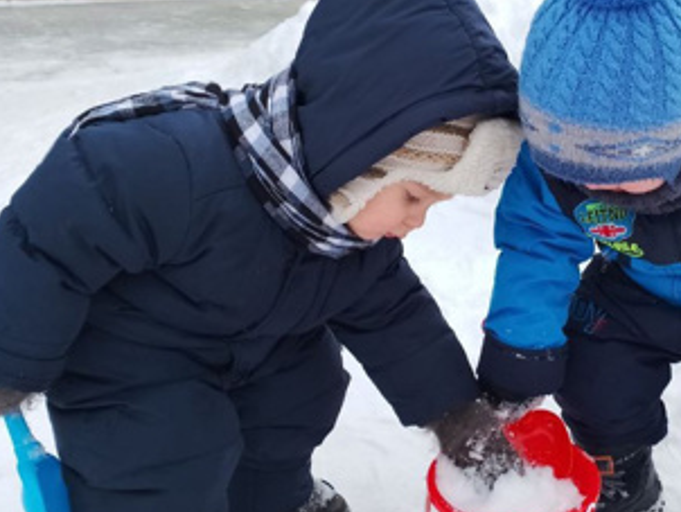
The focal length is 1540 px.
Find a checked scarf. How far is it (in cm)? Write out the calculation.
Position in the image: (253, 152)
Opposite edges: (165, 86), (370, 242)
Span in the image = √((370 - 165)² + (242 - 86)²) = 258 px
Real span ≈ 24.5 cm
Distance from the camera = focal length · real span / span in the image = 1540 · 24.5 / 258 = 146.2 cm
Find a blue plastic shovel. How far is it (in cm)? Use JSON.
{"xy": [41, 486], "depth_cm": 151.4}
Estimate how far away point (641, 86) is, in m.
1.349
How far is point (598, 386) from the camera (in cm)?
171.9
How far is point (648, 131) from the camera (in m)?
1.373
